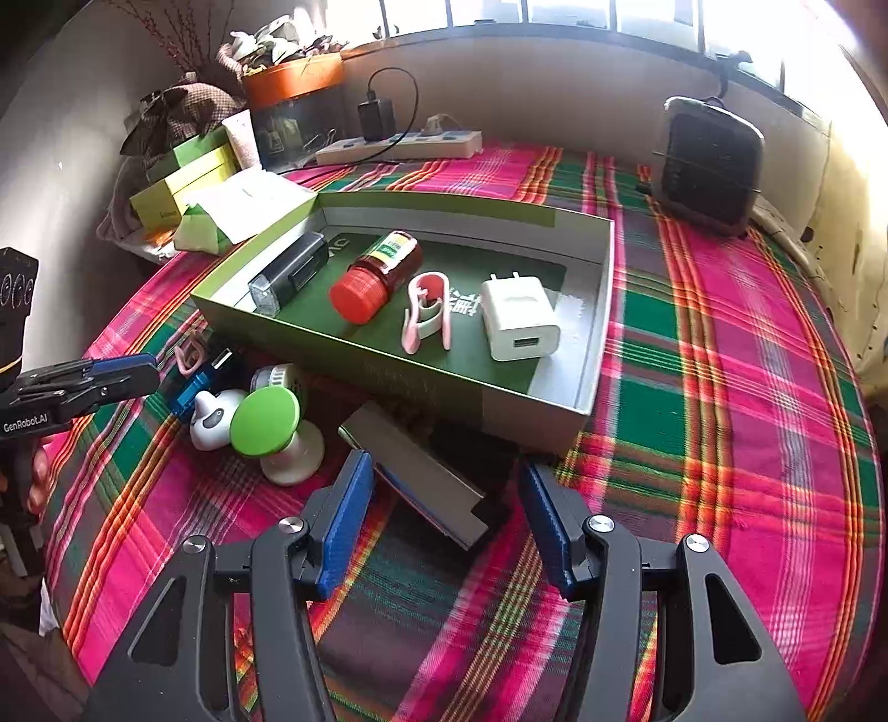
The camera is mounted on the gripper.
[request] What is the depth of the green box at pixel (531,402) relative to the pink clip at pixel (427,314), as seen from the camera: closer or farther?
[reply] closer
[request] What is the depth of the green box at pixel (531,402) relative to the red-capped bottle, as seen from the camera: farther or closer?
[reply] closer
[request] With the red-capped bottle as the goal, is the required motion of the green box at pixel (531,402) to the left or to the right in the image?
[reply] left
